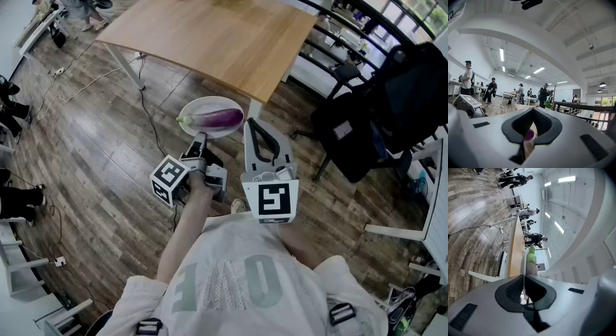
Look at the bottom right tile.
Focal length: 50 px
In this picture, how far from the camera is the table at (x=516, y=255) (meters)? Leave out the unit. 0.569
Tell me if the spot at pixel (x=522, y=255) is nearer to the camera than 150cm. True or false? True
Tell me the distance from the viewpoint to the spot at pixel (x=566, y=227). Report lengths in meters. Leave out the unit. 3.162
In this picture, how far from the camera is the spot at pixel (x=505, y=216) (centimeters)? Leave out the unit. 174.4
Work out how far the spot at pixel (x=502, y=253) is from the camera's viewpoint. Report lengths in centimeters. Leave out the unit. 140.4
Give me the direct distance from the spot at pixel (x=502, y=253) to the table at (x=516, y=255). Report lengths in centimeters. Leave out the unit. 113.0
